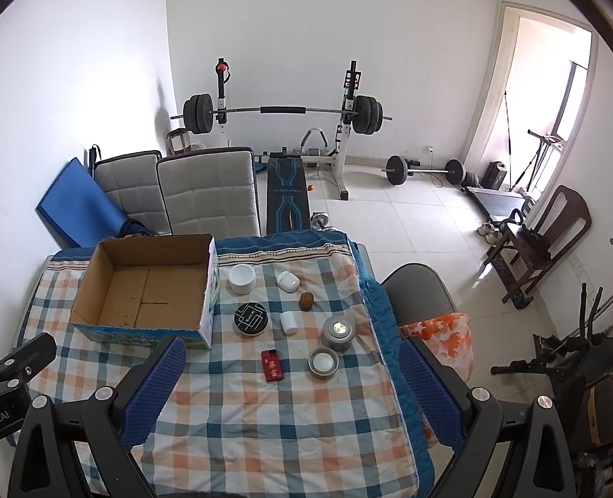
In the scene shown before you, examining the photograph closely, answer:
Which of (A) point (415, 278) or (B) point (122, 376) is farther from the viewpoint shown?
(A) point (415, 278)

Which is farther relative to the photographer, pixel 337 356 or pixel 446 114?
pixel 446 114

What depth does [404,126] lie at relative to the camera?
229.1 centimetres

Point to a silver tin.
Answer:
[337, 332]

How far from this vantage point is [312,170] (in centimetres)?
244.0

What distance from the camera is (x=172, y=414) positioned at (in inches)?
15.57

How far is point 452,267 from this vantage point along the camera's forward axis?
1.762 metres

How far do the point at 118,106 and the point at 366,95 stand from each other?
194.8 cm

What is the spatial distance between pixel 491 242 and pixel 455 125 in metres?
1.292

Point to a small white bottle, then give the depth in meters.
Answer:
(289, 322), 0.566 meters

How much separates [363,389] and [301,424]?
14.6 centimetres

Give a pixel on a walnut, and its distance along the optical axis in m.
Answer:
(306, 301), 0.594 m

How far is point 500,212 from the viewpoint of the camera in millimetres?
2207

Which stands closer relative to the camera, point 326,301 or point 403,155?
point 326,301

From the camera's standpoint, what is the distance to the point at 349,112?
6.005 feet

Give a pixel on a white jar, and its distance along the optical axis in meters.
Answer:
(242, 278), 0.620 meters

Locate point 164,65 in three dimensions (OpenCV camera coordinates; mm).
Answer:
(-1145, -1567, 1575)

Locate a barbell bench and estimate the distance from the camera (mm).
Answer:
(288, 185), 1902 mm

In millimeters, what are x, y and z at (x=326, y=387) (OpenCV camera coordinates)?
(43, 276, 477)

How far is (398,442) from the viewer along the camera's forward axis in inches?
15.75

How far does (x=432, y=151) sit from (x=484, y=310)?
179.4cm

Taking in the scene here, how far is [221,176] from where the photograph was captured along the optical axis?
0.926 metres

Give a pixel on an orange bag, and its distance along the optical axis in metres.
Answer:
[444, 340], 0.472 metres
